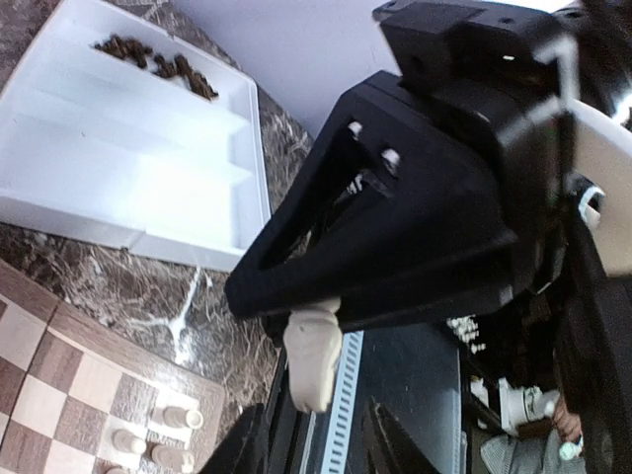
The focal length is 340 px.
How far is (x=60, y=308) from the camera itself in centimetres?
17.5

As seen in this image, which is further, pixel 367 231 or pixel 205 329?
pixel 205 329

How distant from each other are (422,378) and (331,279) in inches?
21.17

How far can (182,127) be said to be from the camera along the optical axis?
1.139ft

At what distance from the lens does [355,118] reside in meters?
0.093

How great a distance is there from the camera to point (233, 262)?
0.304 metres

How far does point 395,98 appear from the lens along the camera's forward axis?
85mm

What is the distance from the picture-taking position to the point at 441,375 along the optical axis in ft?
1.927

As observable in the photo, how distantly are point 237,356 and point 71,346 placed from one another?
15.5 cm

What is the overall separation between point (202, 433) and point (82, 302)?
130 mm

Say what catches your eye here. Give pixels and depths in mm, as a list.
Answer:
- knight [311, 357]: 82 mm

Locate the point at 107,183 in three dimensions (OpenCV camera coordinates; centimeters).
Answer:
(-17.3, -4.8, 25.6)

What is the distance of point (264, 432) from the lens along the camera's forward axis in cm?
8.7

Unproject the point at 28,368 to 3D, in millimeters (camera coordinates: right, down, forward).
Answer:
(-166, 77, 143)

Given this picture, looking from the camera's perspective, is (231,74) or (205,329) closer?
(205,329)

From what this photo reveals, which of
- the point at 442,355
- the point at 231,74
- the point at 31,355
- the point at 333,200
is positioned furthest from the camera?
the point at 442,355

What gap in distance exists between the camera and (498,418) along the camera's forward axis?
715mm

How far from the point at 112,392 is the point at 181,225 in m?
0.167
